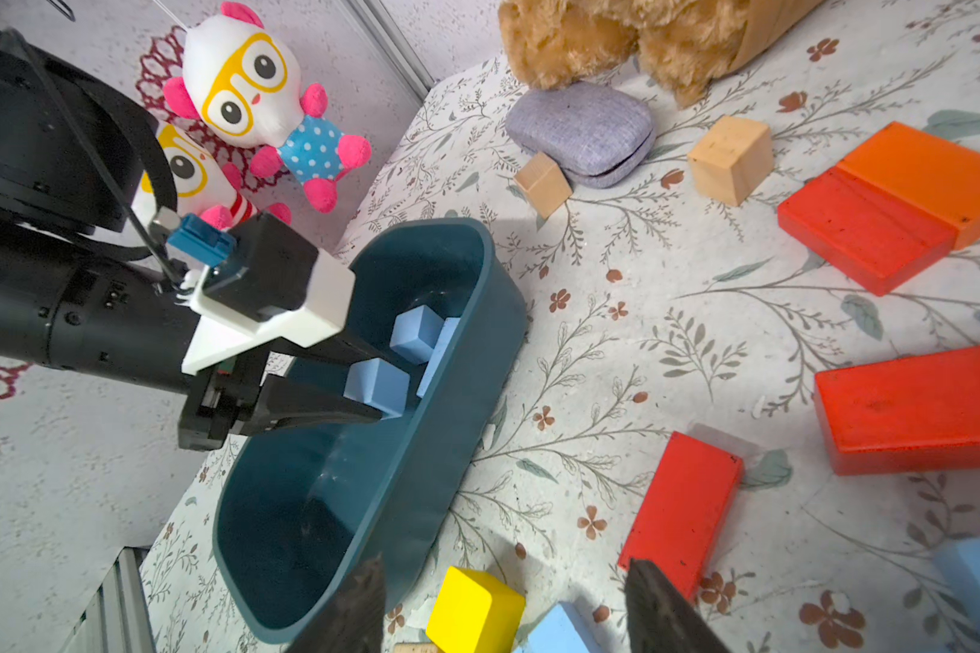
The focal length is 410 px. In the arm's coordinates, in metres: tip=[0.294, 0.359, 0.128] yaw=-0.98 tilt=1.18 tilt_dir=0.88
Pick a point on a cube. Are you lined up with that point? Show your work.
Cube: at (729, 159)
Where the gripper would land, going straight down: (657, 623)
Error right in the image ~ 0.090 m
Error up in the image ~ 0.190 m
Image right, in the arm's axes = (cos(yaw), sin(yaw)) = (cos(-0.98), sin(-0.98)) = (0.557, -0.830)
Image up, in the arm's axes = (-sin(yaw), cos(yaw)) = (0.830, 0.557)
Move = error right * image right + error up * image up = 0.090 * (0.557, -0.830) + 0.190 * (0.830, 0.557) = (0.208, 0.031) m
Goal = tip + move = (0.294, 0.359) + (0.208, 0.031) = (0.502, 0.390) m
Length of the move = sqrt(0.208**2 + 0.031**2) = 0.210 m
Lined up (within 0.02 m)? 0.210 >= 0.02, so no
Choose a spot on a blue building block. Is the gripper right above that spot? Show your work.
Blue building block: at (375, 383)
Where the gripper would land, going straight down: (657, 623)
Error right in the image ~ -0.136 m
Error up in the image ~ 0.125 m
Image right, in the arm's axes = (cos(yaw), sin(yaw)) = (cos(-0.98), sin(-0.98)) = (0.557, -0.830)
Image up, in the arm's axes = (-sin(yaw), cos(yaw)) = (0.830, 0.557)
Move = error right * image right + error up * image up = -0.136 * (0.557, -0.830) + 0.125 * (0.830, 0.557) = (0.028, 0.183) m
Goal = tip + move = (0.294, 0.359) + (0.028, 0.183) = (0.322, 0.542) m
Length of the move = sqrt(0.028**2 + 0.183**2) = 0.185 m
Lined up (within 0.02 m)? 0.185 >= 0.02, so no
